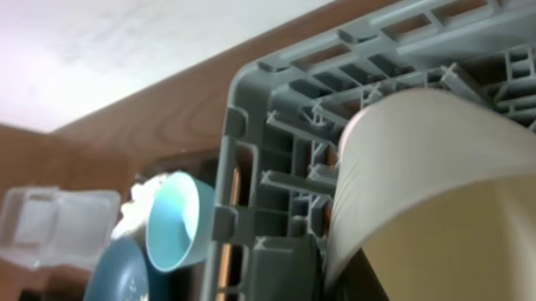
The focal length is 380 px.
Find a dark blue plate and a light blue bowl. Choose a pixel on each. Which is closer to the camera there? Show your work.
Dark blue plate: pixel (126, 279), depth ≈ 58.2 cm
Light blue bowl: pixel (180, 216), depth ≈ 51.1 cm
Depths: 51.1 < 58.2
Closer: light blue bowl
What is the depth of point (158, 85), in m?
0.726
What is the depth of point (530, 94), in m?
0.278
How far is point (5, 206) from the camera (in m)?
0.804
